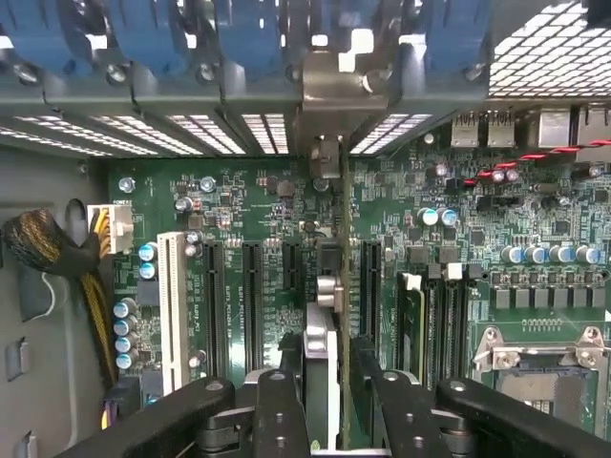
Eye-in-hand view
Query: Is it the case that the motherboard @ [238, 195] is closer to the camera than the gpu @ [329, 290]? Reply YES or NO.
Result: NO
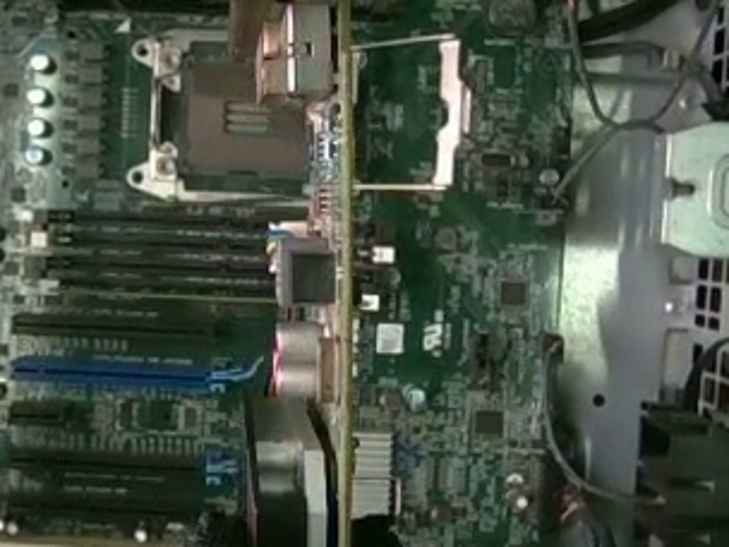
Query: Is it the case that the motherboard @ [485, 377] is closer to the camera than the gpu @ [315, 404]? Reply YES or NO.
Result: NO
